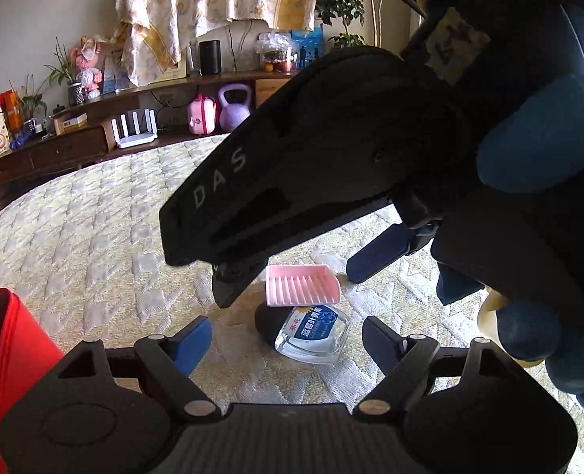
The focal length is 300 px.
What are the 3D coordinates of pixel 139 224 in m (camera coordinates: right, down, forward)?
(-0.145, -0.013, 0.257)

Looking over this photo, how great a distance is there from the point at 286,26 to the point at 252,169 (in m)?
1.744

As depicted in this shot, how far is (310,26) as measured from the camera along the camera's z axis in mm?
1283

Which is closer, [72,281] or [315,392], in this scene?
[315,392]

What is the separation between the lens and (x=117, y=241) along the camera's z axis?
0.237 meters

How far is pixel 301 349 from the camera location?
0.146 m

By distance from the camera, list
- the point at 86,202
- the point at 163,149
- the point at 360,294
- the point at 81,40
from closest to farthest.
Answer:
1. the point at 360,294
2. the point at 86,202
3. the point at 163,149
4. the point at 81,40

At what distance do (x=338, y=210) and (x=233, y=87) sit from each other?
1.554 meters

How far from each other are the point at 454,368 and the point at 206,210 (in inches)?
3.50

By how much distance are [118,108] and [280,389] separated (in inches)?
70.31

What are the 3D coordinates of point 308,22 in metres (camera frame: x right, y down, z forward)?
(0.091, -1.143, 1.280)

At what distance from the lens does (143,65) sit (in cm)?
133.7

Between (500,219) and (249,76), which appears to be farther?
(249,76)

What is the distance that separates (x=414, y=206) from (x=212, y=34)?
1822 millimetres

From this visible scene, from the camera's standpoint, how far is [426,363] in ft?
0.251

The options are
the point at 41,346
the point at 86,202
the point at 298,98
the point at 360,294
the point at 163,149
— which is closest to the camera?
the point at 298,98

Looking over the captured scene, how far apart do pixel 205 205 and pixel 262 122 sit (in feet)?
0.087

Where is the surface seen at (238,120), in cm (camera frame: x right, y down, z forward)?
(-27.9, -61.0, 146.0)

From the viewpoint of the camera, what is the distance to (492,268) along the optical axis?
7.7 cm

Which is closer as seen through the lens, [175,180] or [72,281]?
[72,281]

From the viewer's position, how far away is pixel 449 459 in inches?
1.44

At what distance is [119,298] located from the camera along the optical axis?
0.604 ft

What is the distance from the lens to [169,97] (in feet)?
5.182
